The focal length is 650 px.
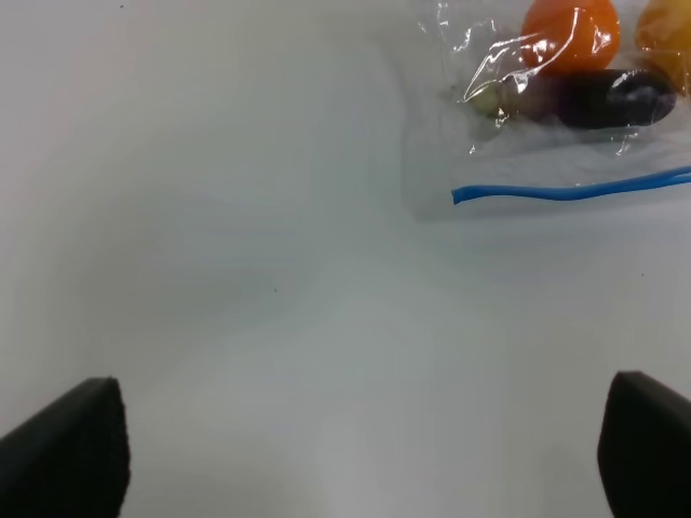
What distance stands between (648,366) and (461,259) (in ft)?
0.348

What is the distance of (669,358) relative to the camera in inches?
13.15

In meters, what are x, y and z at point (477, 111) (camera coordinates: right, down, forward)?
(0.076, -0.091, 0.395)

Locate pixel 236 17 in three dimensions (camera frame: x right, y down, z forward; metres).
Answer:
(-0.072, -0.153, 0.413)

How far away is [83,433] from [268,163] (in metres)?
0.276

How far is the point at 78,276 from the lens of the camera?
1.071ft

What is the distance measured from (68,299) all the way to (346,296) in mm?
135

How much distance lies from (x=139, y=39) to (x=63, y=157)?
0.304ft

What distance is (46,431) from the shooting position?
96 millimetres

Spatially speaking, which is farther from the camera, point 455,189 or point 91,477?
point 455,189

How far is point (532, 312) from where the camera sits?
0.340 metres

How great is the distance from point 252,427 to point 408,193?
15.3 cm

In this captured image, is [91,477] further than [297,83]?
No

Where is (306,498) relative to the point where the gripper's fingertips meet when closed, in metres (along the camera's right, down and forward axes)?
(-0.023, 0.072, 0.164)

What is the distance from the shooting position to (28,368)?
305 millimetres

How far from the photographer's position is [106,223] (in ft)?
1.116

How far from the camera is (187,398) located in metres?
0.304

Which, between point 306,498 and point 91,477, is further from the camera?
point 306,498

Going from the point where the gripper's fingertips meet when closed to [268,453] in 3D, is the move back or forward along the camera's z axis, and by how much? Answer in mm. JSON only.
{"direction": "forward", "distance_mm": 172}

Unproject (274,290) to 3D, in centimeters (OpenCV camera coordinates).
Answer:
(-3.9, 1.4, 33.3)

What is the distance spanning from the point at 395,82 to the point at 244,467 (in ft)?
0.785

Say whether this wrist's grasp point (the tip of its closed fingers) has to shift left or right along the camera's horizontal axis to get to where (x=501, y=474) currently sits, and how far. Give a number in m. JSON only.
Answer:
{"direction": "right", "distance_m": 0.065}

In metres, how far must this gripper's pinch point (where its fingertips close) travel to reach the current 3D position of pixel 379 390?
0.193

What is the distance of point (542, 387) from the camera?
1.053 ft

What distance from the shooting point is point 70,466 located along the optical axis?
0.098 metres
